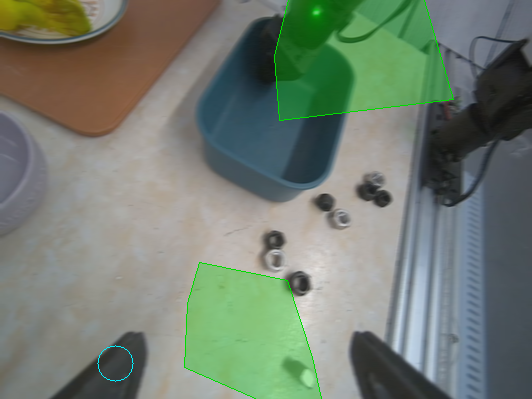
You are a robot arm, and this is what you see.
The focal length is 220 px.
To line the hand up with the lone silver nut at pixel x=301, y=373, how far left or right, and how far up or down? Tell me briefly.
The offset is 2.4 inches to the right and 6.0 inches down.
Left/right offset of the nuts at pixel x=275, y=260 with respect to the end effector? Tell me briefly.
1.6 inches to the right, approximately.
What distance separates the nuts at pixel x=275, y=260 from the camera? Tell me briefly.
Roughly 10.4 inches.
